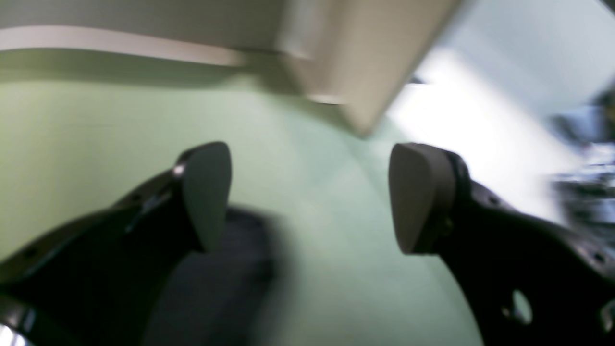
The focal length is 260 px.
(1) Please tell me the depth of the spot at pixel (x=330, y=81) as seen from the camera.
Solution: The depth is 42.5cm.
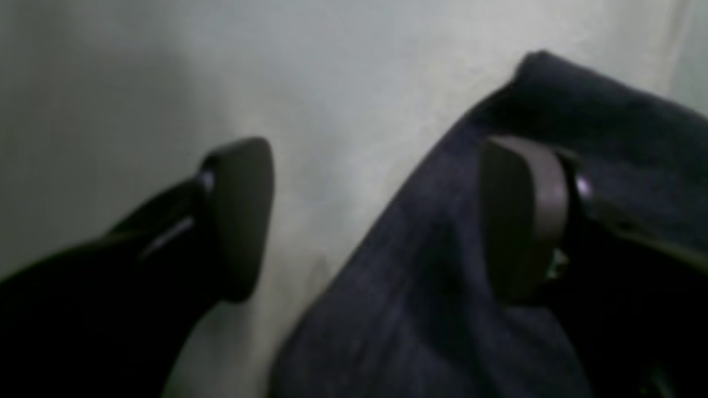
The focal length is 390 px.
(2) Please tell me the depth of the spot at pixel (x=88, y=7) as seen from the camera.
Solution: The depth is 18.0cm.
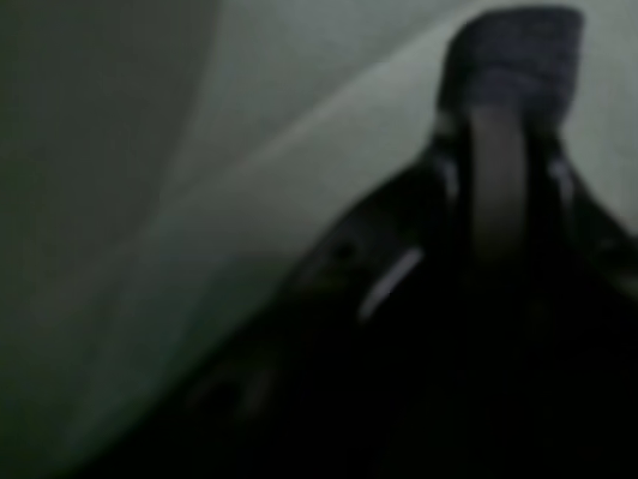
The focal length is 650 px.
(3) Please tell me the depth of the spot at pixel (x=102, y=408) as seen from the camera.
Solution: The depth is 21.0cm.
